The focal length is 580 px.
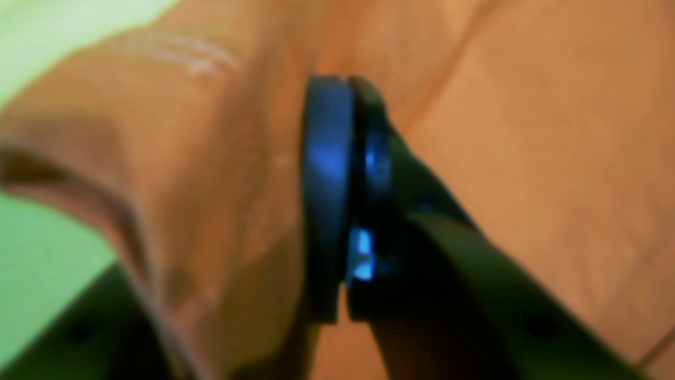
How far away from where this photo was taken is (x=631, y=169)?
0.806 feet

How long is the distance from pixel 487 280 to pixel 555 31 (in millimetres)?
188

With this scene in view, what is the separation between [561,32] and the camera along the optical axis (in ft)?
0.772

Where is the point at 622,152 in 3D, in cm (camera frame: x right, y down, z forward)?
(11.9, -1.6, 24.5)

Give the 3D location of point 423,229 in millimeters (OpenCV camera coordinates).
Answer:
(13, 6, 88)

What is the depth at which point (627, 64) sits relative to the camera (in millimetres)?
251

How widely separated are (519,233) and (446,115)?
5.2 cm

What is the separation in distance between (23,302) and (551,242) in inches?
7.10

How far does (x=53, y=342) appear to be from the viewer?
0.069 m

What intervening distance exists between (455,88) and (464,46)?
0.016 m

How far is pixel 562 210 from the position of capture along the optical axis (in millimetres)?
227

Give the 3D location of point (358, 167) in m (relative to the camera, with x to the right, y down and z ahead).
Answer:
(0.004, -0.004, 0.102)

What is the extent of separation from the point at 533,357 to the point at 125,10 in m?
0.153

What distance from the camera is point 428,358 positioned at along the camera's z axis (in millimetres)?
88

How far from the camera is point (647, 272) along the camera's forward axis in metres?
0.242

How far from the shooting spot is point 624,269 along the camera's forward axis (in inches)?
9.35

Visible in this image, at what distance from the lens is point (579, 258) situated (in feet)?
0.749

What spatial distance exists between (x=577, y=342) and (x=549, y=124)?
0.175m
